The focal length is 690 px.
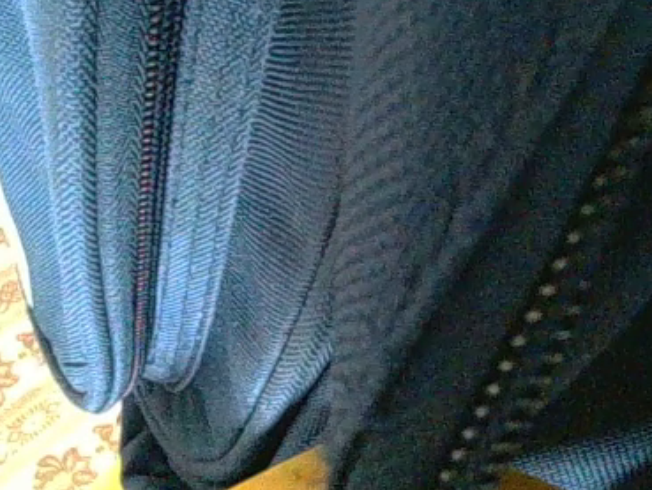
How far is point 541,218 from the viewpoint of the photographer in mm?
47

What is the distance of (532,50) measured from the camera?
0.045m

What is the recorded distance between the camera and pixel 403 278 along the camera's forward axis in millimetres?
54

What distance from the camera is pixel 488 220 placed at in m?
0.049

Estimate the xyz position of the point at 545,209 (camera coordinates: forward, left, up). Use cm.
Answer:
(4.7, -1.5, 0.2)

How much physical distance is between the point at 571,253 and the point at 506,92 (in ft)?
0.040

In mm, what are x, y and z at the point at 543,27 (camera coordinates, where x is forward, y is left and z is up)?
(44, -14, 14)

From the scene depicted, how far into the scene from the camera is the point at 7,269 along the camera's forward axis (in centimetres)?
86.4

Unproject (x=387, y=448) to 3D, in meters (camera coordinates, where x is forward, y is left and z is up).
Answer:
(0.057, -0.005, -0.017)

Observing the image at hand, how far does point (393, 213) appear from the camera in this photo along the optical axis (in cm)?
5.4

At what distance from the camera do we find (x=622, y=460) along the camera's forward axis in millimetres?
84

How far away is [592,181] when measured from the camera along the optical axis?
4.6 cm

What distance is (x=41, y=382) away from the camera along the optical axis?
0.820 metres
